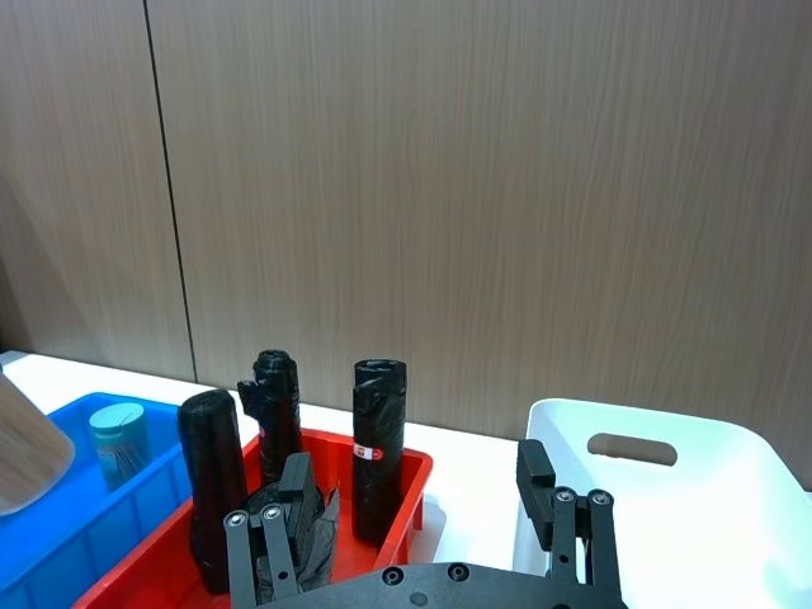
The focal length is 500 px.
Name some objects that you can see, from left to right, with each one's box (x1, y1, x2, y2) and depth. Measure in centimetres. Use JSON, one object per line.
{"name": "blue plastic bin", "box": [0, 393, 190, 609], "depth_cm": 35.4}
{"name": "red plastic bin", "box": [74, 430, 433, 609], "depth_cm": 36.6}
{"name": "teal lidded container", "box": [89, 402, 151, 491], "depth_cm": 48.0}
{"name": "black plastic bag roll", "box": [178, 390, 247, 594], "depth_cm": 35.4}
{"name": "black plastic bag roll", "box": [237, 350, 302, 486], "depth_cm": 44.2}
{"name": "black plastic bag roll", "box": [353, 360, 406, 546], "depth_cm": 41.4}
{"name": "white plastic bin", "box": [514, 398, 812, 609], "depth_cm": 43.6}

